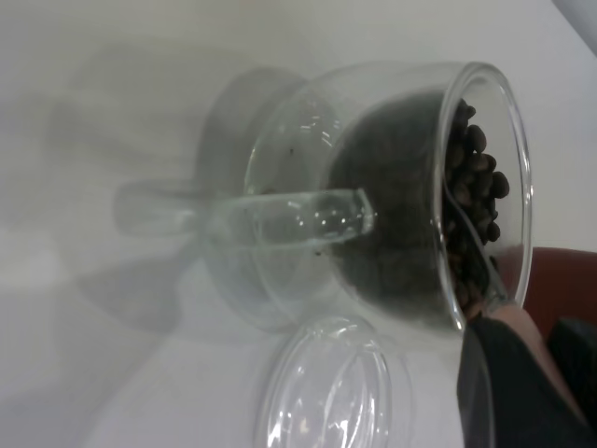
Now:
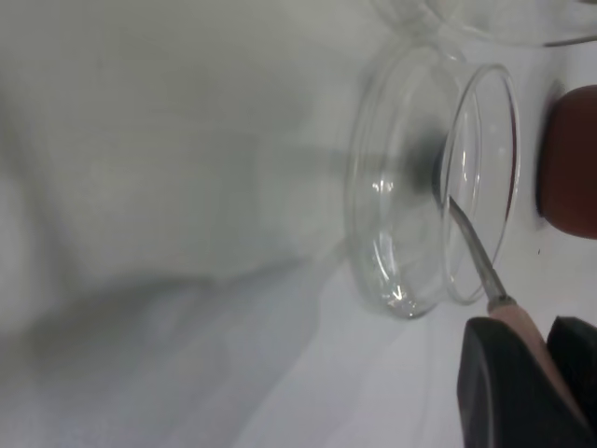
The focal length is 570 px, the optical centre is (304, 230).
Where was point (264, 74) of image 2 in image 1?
[172, 414]
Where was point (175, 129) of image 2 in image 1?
out of view
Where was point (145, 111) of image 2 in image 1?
out of view
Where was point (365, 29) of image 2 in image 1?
[261, 333]
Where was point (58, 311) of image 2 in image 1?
out of view
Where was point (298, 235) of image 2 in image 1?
out of view
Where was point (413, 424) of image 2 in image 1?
out of view
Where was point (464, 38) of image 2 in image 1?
hidden
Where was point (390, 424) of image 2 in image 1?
out of view
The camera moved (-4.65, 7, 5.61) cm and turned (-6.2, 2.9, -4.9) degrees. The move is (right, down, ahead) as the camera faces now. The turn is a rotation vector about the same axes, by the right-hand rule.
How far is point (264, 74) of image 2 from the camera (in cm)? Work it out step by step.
Match in image 1: (172, 414)
Lens distortion: small
Corrected for the turn = (172, 414) rotated by (6.2, -2.9, 4.9) degrees = (133, 337)
Shift in y = 337 - 74 = 263 px
Pixels from centre = 337 - 230 = 107 px
Depth = (focal length · move down - pixels from centre · move ahead) / shift = (570 · 7 - 107 · 5.61) / 263 = (3990 - 600.27) / 263 = 3389.73 / 263 = 12.9 cm
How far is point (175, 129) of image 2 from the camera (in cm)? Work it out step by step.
Match in image 1: out of view, so can't triangulate
Depth by eye ≈ 11.1 cm
